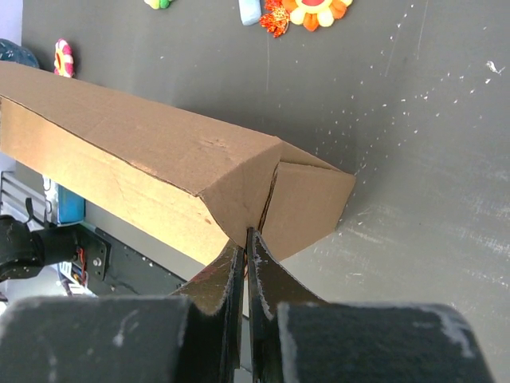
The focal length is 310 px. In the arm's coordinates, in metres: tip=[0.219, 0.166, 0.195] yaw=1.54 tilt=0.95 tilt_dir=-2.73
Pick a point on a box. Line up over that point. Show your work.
Box: pixel (192, 179)
Where the gripper would land: (287, 225)
Gap right in the image: about -0.011 m
Gap up in the image: about 0.028 m
Image right, in the arm's axes = (cos(yaw), sin(yaw)) = (cos(1.54), sin(1.54)) = (0.031, 1.000)
Image up, in the arm's axes = (-sin(yaw), cos(yaw)) = (-1.000, 0.031)
Move = gap right * image right + gap up * image up = -0.011 * (0.031, 1.000) + 0.028 * (-1.000, 0.031) = (-0.028, -0.010) m
Target = tip + move = (0.219, 0.166) + (-0.028, -0.010) = (0.191, 0.156) m
Distance to move = sqrt((-0.028)^2 + (-0.010)^2) = 0.030 m
Lined up before the move (within 0.02 m)? 0.030 >= 0.02, so no
